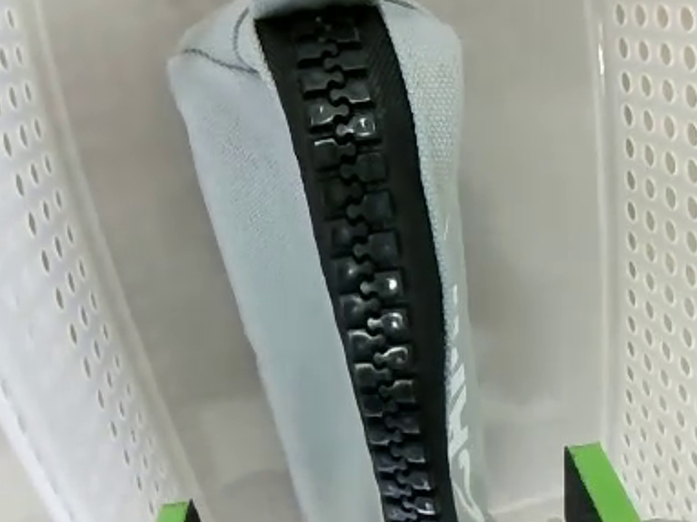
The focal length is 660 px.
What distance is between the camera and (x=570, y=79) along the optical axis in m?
0.219

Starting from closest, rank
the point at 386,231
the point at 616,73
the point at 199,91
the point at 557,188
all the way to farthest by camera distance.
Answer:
the point at 386,231 < the point at 199,91 < the point at 616,73 < the point at 557,188

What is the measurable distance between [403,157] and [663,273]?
0.134 meters

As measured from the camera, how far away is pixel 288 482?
26.3 centimetres

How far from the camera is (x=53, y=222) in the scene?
0.630 feet

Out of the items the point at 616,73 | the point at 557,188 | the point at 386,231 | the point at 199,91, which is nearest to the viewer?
the point at 386,231

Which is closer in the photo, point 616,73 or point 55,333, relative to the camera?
point 55,333

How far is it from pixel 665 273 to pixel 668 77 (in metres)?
0.070

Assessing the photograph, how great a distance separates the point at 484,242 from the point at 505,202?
0.016 meters

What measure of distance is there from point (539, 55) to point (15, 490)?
0.269 metres

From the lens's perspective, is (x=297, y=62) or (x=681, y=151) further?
(x=681, y=151)

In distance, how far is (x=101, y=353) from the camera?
20.7 centimetres

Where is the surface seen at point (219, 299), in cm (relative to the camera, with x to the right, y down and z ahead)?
(-4.6, 1.3, 23.0)

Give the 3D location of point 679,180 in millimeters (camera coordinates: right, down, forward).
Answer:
(106, -27, 194)

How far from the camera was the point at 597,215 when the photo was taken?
0.240 metres

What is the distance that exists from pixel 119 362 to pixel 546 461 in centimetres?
18.8

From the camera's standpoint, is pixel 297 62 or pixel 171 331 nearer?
pixel 297 62

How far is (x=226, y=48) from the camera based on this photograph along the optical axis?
164 millimetres

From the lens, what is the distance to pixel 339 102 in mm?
130

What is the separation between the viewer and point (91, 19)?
0.189m

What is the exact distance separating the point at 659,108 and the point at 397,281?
0.122 meters

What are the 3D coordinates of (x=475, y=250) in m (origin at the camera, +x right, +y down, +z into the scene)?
(0.046, -0.004, 0.237)

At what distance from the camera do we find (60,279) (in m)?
0.189
